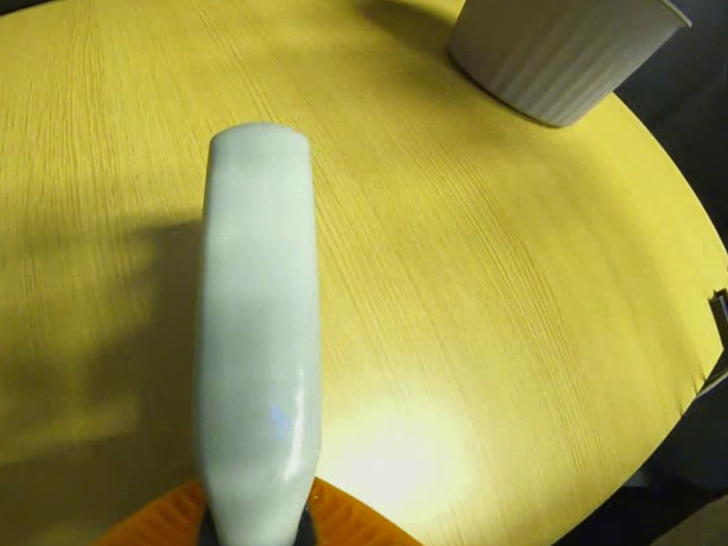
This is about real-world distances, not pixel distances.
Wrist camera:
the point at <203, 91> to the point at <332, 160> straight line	10.9 centimetres
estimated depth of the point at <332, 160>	26.0 centimetres
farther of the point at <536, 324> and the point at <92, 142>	The point at <536, 324>
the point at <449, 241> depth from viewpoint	26.3 centimetres
